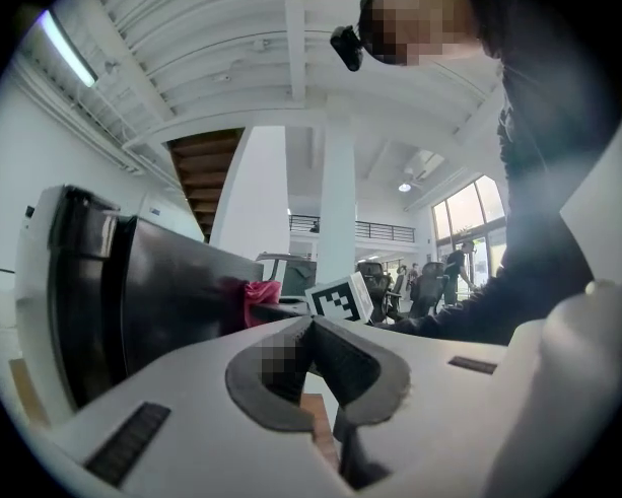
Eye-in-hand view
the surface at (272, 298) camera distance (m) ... 0.26
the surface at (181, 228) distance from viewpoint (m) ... 3.38
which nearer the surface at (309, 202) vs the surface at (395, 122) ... surface at (395, 122)
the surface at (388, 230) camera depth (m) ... 6.87
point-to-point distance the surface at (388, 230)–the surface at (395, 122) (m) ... 6.40
